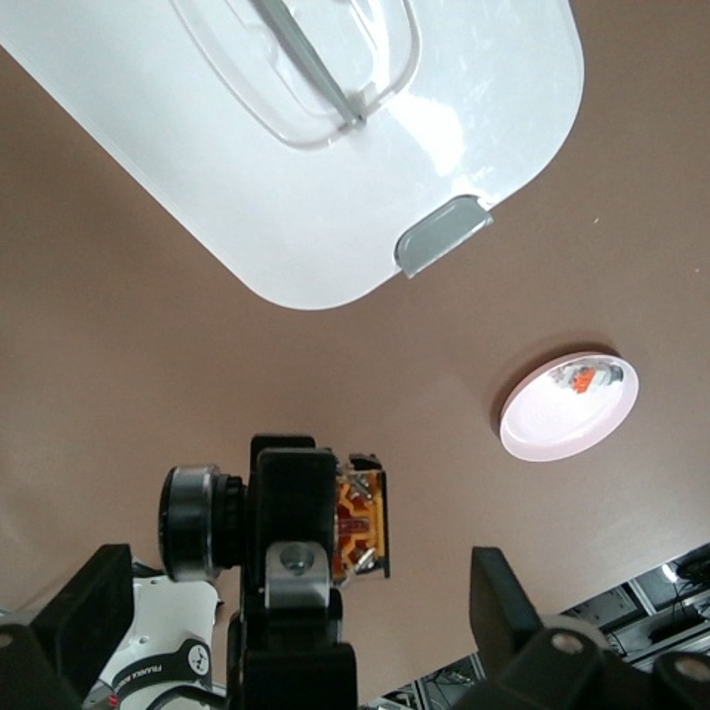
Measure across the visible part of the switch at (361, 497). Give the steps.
Physical span ≈ 4.0 cm
Opposite edges: (361, 456), (361, 573)
Span in pixels = 573 - 456 = 117 px
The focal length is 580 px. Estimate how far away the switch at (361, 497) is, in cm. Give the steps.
Depth = focal length · physical span / span in pixels = 580 · 4.0 / 117 = 19.8 cm
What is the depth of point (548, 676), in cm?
9.6
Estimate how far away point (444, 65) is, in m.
0.301
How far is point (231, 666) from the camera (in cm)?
17.9
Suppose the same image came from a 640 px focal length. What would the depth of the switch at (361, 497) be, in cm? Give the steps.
Depth = focal length · physical span / span in pixels = 640 · 4.0 / 117 = 21.9 cm
